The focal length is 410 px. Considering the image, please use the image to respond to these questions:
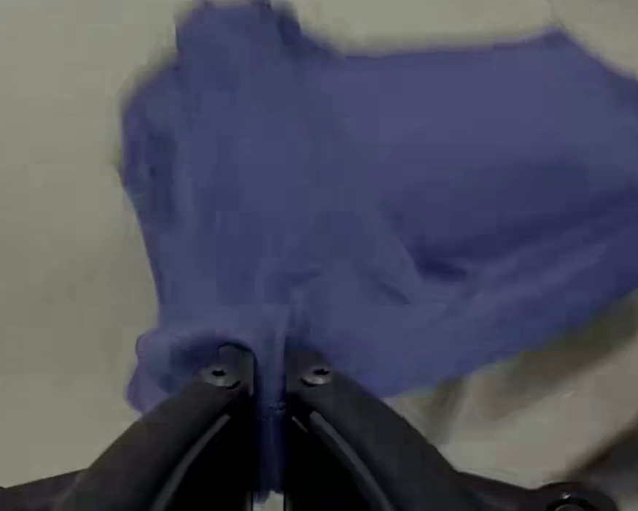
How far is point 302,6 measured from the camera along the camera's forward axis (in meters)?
0.480

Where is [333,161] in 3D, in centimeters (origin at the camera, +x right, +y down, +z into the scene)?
(1.3, -7.8, 34.0)

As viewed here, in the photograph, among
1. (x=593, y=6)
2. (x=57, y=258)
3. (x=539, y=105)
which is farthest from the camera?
(x=593, y=6)

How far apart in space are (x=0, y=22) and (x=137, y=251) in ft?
1.630

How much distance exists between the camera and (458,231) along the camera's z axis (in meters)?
0.328

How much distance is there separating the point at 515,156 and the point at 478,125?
49mm

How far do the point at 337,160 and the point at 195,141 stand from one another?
0.123 metres

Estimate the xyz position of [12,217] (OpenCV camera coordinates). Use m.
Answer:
(-0.259, -0.021, 0.289)

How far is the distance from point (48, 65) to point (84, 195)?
0.227m

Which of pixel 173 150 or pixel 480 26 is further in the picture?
pixel 480 26

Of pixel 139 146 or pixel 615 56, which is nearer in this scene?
pixel 139 146

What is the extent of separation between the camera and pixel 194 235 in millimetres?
299

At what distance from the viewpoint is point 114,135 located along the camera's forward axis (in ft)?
1.126

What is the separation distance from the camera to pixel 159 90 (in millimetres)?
368

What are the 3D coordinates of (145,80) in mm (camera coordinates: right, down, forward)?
(-180, -178, 377)

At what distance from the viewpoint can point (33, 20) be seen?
43.4 cm

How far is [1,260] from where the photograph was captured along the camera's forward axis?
27.1 cm

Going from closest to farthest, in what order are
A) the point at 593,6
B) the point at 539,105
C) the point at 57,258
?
the point at 57,258
the point at 539,105
the point at 593,6

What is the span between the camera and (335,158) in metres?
0.343

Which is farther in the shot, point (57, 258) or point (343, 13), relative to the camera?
point (343, 13)

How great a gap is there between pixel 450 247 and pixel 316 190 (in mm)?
117

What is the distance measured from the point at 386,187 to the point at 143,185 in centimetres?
20.2

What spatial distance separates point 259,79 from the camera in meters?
0.372
